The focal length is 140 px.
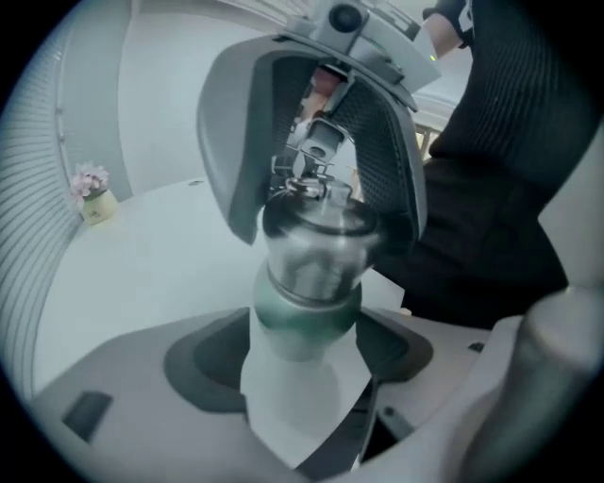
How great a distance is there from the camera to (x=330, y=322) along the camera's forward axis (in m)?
0.074

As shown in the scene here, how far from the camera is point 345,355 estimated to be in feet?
0.417

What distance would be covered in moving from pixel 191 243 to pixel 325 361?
276 millimetres

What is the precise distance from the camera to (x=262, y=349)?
4.81 inches

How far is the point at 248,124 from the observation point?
4.1cm

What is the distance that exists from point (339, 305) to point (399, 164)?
85 millimetres

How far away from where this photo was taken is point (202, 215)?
0.295 metres

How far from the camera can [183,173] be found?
115.0 cm

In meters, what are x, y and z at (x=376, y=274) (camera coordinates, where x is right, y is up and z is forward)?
(0.125, -0.061, 0.223)

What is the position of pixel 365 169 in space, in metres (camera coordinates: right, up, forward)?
(0.045, 0.050, 0.091)

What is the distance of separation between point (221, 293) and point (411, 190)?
216mm

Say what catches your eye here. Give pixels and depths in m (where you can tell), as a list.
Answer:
- travel cup (303,303): 0.069 m
- white counter (142,263)

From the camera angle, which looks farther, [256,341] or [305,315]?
[256,341]

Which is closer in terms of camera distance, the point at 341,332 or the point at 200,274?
the point at 341,332

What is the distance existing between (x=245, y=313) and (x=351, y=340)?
138 millimetres

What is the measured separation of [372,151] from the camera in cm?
8.2

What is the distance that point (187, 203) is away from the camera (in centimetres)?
33.5

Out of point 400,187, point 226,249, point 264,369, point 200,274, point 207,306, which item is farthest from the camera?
point 226,249
